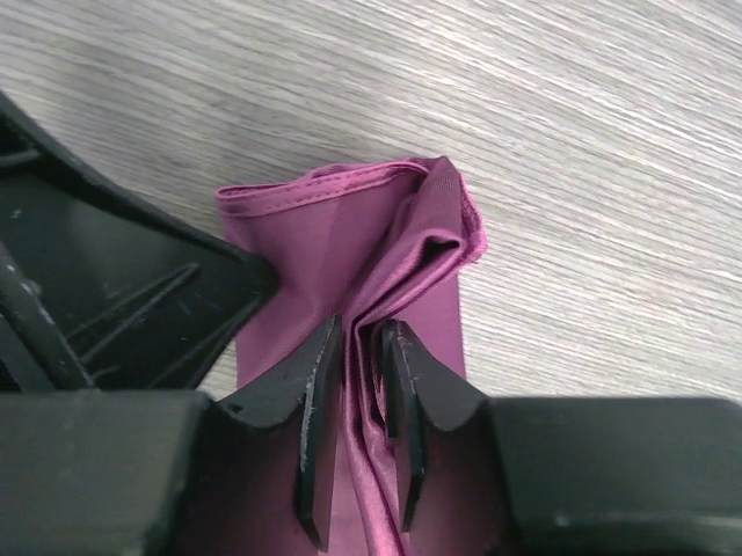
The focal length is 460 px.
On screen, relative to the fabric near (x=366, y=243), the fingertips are lower.
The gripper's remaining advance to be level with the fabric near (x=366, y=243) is 0.032 m.
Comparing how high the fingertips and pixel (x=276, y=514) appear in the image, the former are higher.
